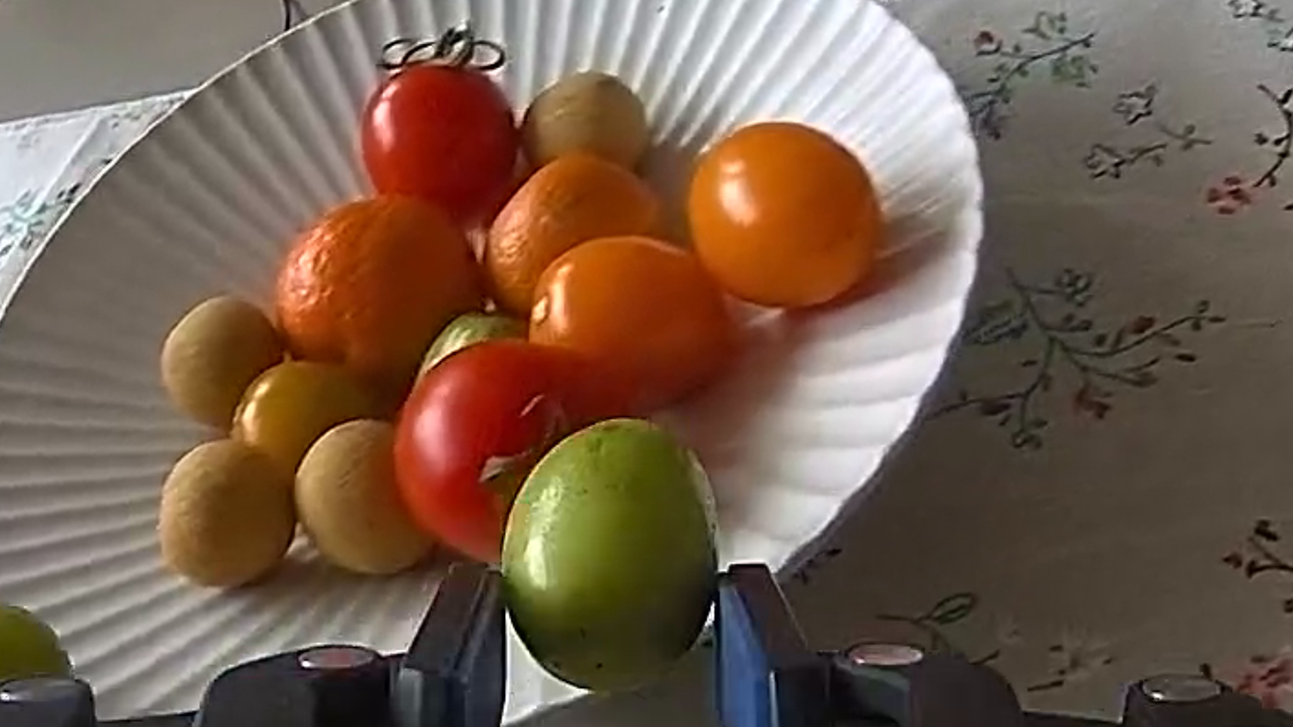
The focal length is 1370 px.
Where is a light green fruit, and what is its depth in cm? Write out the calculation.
Pixel: (607, 553)
Edges: (582, 428), (631, 686)
Size in the image = √((631 - 582)² + (686 - 428)²) = 263 px
Real size ≈ 2.8 cm
Depth = focal length · real size / size in the image = 1370 · 2.8 / 263 = 14.6 cm
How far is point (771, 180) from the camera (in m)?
0.223
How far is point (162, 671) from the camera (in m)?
0.211
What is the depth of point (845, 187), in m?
0.220
